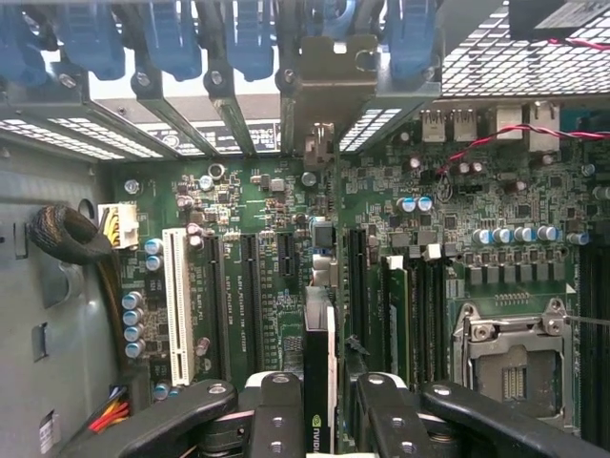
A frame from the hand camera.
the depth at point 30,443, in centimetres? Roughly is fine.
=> About 15cm
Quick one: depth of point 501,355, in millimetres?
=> About 226mm
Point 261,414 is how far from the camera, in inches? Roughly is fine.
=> About 3in
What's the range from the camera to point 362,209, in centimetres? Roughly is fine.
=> About 22cm
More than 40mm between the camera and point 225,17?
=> Yes
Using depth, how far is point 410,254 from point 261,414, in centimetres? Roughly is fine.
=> About 14cm
